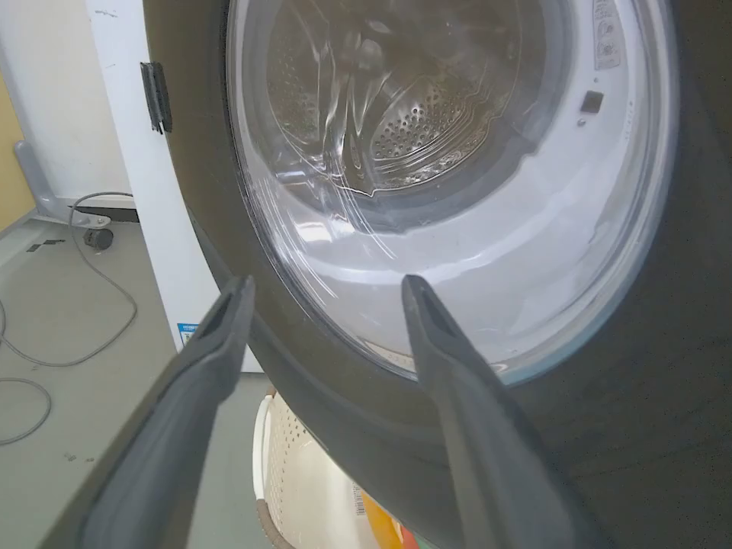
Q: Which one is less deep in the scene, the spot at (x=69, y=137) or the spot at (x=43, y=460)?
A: spot at (x=43, y=460)
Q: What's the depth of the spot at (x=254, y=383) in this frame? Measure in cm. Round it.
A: 64
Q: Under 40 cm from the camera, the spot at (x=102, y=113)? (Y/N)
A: N
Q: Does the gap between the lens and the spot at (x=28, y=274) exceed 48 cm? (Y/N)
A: Y
